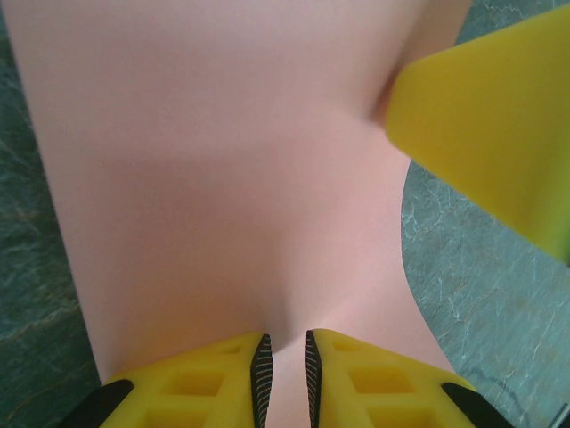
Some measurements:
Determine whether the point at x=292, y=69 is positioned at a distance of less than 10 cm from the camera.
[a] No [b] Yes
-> b
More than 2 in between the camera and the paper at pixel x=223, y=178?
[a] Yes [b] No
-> a
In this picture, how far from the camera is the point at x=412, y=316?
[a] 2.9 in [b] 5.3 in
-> b
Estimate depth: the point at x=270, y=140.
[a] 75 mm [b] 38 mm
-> a
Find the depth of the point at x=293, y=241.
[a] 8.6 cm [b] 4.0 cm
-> a
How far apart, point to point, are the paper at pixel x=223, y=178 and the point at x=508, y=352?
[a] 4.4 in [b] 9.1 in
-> b
